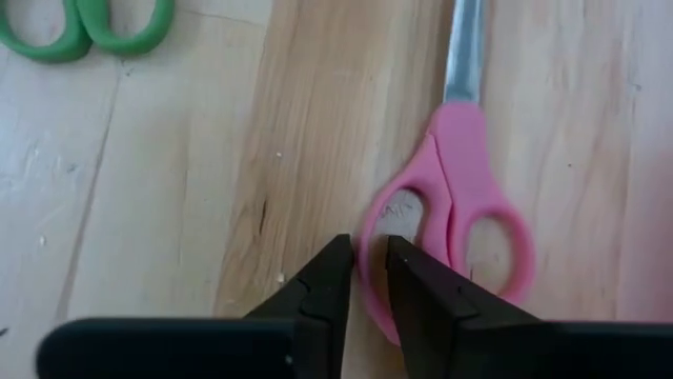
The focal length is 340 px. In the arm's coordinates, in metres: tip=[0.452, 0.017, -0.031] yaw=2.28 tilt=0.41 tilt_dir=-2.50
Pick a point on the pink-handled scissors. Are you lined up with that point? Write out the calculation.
Pink-handled scissors: at (447, 175)
Spot straight below the gripper: (369, 249)
Error right in the picture ~ 0.018 m
Error up in the picture ~ 0.023 m
Picture right, in the arm's axes = (cos(yaw), sin(yaw)) = (cos(2.28), sin(2.28)) = (-0.651, 0.759)
Picture up, in the arm's axes = (-sin(yaw), cos(yaw)) = (-0.759, -0.651)
Move = error right * picture right + error up * picture up = 0.018 * (-0.651, 0.759) + 0.023 * (-0.759, -0.651) = (-0.029, -0.001) m
New position = tip + move = (0.452, 0.017) + (-0.029, -0.001) = (0.423, 0.016) m
Distance to move = sqrt((-0.029)**2 + (-0.001)**2) = 0.029 m
Lined up (within 0.02 m)? 0.029 >= 0.02, so no
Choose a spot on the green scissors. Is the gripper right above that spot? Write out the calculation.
Green scissors: at (87, 31)
Spot straight below the gripper: (369, 249)
Error right in the picture ~ -0.073 m
Error up in the picture ~ 0.056 m
Picture right, in the arm's axes = (cos(yaw), sin(yaw)) = (cos(2.28), sin(2.28)) = (-0.651, 0.759)
Picture up, in the arm's axes = (-sin(yaw), cos(yaw)) = (-0.759, -0.651)
Move = error right * picture right + error up * picture up = -0.073 * (-0.651, 0.759) + 0.056 * (-0.759, -0.651) = (0.005, -0.092) m
New position = tip + move = (0.452, 0.017) + (0.005, -0.092) = (0.457, -0.075) m
Distance to move = sqrt(0.005**2 + (-0.092)**2) = 0.092 m
Lined up (within 0.02 m)? 0.092 >= 0.02, so no
